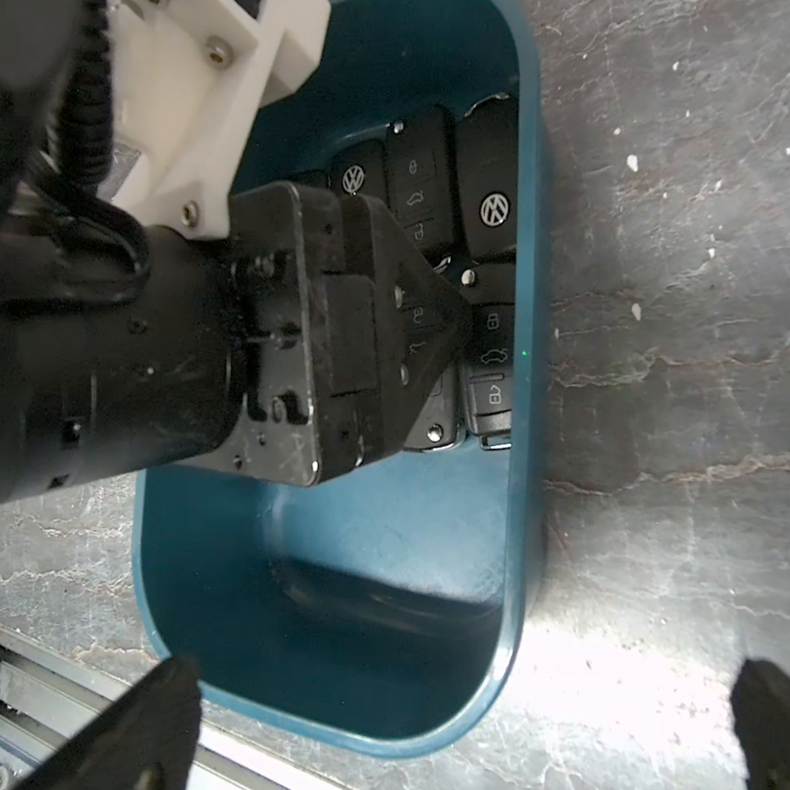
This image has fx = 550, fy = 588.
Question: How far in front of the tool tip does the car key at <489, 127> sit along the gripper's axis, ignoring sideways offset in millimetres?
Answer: 182 millimetres

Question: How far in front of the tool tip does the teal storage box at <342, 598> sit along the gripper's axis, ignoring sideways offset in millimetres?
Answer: 117 millimetres

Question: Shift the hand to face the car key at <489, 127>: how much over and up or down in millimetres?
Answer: 4 millimetres right, 70 millimetres up

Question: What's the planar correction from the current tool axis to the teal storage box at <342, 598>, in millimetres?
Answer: 61 millimetres left, 111 millimetres down

